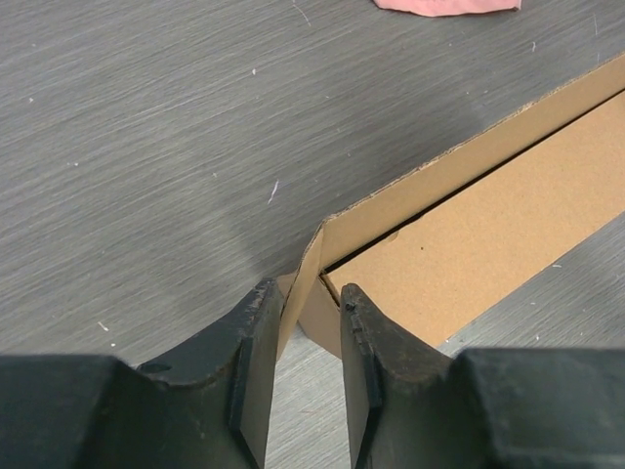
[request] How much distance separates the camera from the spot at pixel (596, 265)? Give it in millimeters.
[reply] I'd estimate 435 mm.
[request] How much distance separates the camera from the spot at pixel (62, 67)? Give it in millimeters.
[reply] I'd estimate 386 mm.
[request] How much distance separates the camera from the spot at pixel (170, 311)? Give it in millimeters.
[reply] I'd estimate 363 mm.
